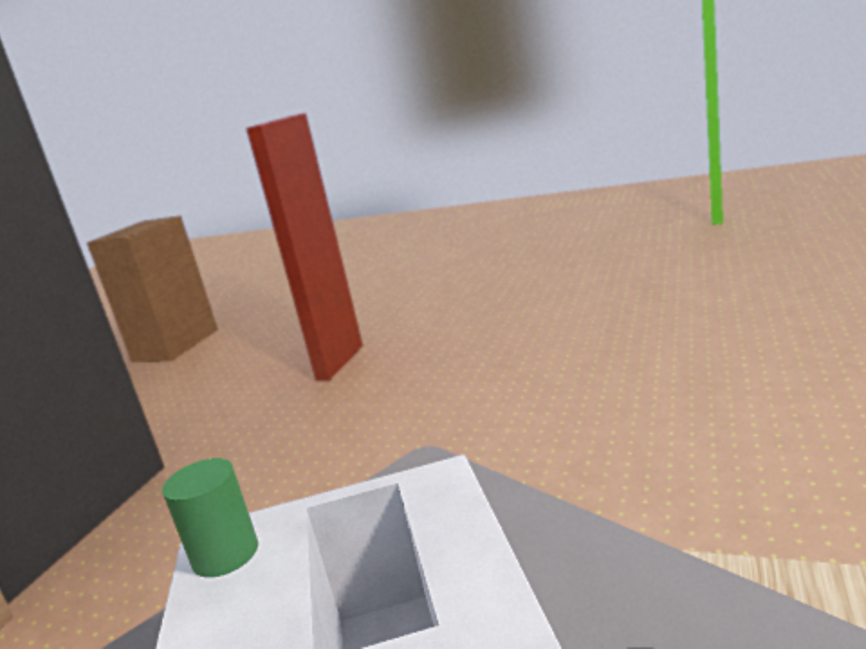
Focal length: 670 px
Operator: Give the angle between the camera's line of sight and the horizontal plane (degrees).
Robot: 21°
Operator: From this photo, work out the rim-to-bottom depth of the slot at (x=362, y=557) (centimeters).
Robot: 7.1 centimetres
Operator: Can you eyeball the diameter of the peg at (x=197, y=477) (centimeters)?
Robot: 3.0 centimetres
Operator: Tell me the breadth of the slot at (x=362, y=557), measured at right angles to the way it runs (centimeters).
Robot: 4.5 centimetres
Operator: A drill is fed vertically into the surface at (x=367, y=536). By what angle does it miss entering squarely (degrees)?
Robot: 90°
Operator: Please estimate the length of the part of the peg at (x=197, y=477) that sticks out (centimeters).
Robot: 4.0 centimetres
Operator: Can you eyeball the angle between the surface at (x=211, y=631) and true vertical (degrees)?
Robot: 90°
